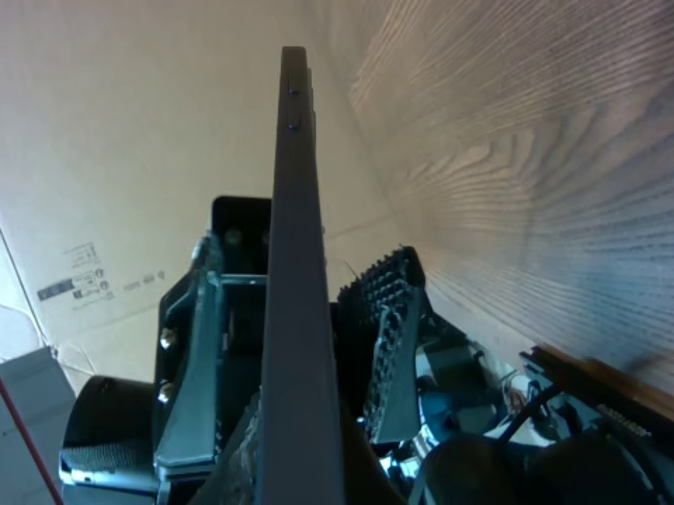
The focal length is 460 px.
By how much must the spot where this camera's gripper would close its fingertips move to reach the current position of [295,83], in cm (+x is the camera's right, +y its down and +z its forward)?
(-0.8, -8.9, 5.0)

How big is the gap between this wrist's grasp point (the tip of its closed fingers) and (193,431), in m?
0.082

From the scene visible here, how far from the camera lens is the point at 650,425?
29.8 centimetres

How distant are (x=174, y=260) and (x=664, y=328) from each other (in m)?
0.695

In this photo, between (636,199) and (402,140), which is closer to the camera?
(636,199)

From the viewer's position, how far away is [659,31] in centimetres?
19.8

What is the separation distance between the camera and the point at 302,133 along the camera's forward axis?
0.122m

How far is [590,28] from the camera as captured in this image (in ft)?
0.761

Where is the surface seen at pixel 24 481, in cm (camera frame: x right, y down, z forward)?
(-161.1, 118.4, 224.9)

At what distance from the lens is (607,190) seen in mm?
271

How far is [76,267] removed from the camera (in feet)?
2.489

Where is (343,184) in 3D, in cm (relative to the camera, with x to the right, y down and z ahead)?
(1.1, -12.6, 84.3)

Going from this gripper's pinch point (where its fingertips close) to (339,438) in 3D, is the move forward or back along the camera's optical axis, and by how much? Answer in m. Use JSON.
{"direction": "back", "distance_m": 0.030}

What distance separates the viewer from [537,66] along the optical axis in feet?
0.928

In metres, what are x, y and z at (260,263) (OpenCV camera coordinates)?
(-0.039, 0.005, 0.227)

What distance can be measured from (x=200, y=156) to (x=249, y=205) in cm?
59.3

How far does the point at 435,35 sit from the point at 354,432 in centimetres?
39.3

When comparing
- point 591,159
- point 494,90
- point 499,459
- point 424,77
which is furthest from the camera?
point 424,77

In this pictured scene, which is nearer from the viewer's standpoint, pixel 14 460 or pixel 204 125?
pixel 204 125

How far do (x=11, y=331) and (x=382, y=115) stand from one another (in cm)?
71.9

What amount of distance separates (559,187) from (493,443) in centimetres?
17.9

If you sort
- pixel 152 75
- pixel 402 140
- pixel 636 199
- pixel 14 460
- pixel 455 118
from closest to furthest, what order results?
1. pixel 636 199
2. pixel 455 118
3. pixel 402 140
4. pixel 152 75
5. pixel 14 460

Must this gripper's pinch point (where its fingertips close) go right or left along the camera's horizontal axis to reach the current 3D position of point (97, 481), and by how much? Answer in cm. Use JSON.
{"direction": "left", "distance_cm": 11.4}

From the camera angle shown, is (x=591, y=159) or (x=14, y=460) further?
(x=14, y=460)

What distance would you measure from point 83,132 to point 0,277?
288mm

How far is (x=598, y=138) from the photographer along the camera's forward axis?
0.850ft

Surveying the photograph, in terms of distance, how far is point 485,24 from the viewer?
0.316 metres
